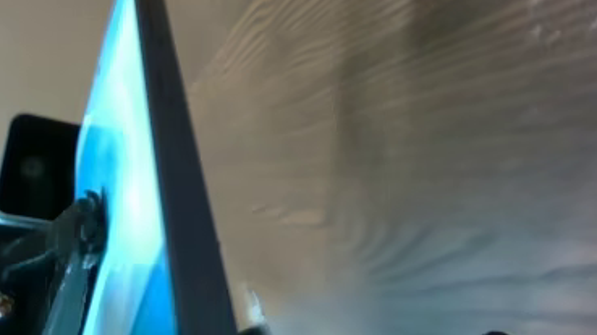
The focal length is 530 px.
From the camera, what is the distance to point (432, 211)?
265 mm

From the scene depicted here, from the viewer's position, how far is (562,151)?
0.597 ft

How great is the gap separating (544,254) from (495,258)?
0.028 m

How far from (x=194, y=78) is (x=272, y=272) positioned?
25.5 centimetres

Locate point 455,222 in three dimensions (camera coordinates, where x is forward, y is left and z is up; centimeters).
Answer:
(25.2, -7.0, -2.5)

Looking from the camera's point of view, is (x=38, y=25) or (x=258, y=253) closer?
(x=258, y=253)

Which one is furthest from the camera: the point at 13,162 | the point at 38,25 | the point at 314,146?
the point at 38,25

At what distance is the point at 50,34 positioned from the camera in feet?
2.526

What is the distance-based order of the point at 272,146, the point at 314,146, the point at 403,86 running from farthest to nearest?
the point at 272,146 → the point at 314,146 → the point at 403,86

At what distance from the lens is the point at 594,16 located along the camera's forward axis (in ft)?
0.506

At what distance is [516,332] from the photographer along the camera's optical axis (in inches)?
9.50

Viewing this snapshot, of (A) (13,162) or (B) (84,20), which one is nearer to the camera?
(A) (13,162)

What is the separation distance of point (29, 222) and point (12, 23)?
0.702 meters

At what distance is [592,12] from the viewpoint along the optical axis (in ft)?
0.506

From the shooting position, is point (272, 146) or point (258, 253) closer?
point (272, 146)

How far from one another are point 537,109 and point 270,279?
0.513 metres

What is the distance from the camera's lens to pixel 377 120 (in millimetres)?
279

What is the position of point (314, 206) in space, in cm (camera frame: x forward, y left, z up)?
(41.3, -1.1, -3.0)

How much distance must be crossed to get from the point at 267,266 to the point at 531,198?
476 mm

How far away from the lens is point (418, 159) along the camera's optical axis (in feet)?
0.850

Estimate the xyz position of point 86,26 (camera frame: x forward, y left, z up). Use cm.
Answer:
(79.0, 33.5, 22.3)

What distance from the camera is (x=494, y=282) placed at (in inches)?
9.56
